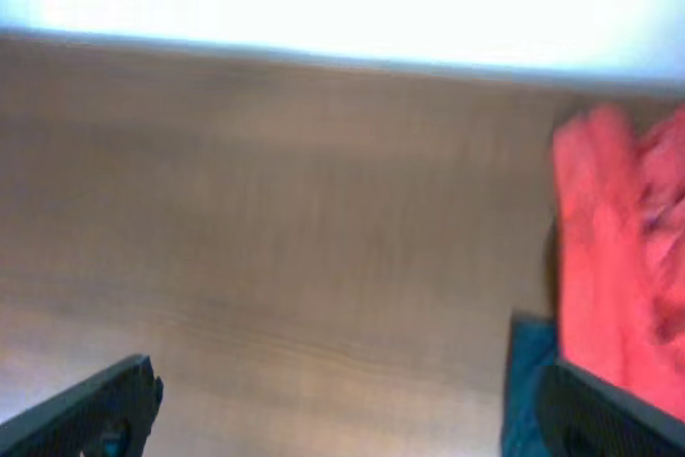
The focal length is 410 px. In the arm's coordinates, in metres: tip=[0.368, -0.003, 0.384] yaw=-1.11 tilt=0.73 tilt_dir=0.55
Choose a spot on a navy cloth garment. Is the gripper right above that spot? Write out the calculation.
Navy cloth garment: at (534, 338)
Where the gripper would land: (375, 358)
Error right in the picture ≈ 0.176 m
Error up in the picture ≈ 0.022 m
Picture right, in the arm's axes = (cos(yaw), sin(yaw)) = (cos(-1.11), sin(-1.11)) = (0.445, -0.896)
Picture up, in the arm's axes = (-sin(yaw), cos(yaw)) = (0.896, 0.445)
Move = error right × picture right + error up × picture up = 0.176 × (0.445, -0.896) + 0.022 × (0.896, 0.445) = (0.098, -0.148) m
Target = tip + move = (0.368, -0.003) + (0.098, -0.148) = (0.466, -0.151) m
Distance to move = √(0.098² + (-0.148)²) = 0.178 m
Lined up (within 0.02 m)? 0.178 ≥ 0.02, so no
